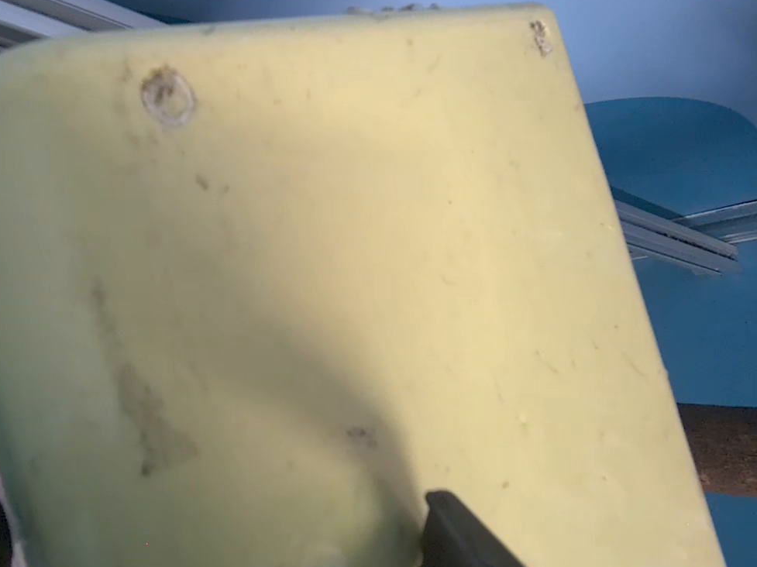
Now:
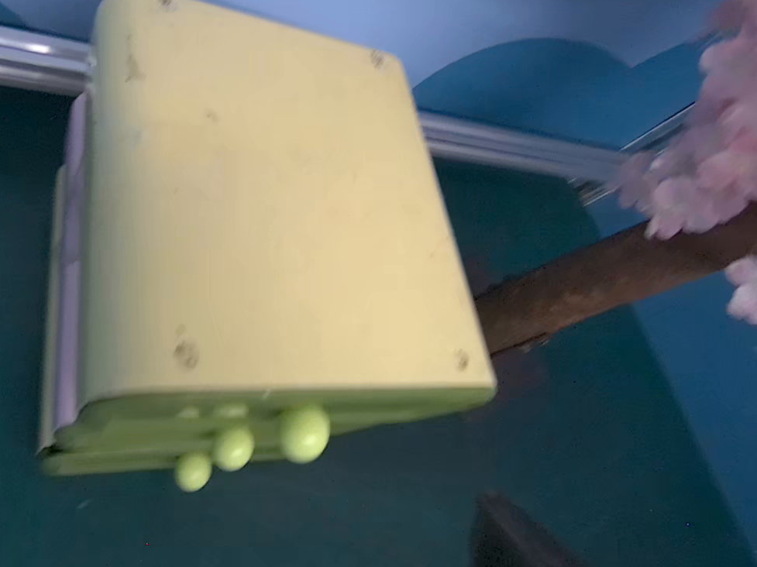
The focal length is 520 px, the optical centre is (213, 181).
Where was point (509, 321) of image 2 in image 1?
hidden
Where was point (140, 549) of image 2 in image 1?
out of view
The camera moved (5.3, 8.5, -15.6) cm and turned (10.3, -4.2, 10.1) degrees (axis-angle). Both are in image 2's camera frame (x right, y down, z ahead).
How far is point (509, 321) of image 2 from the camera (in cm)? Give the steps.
Same point in image 1: hidden, so can't triangulate
Depth ≈ 48.2 cm
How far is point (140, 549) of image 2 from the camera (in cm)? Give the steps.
Same point in image 1: out of view, so can't triangulate
Depth ≈ 34.5 cm
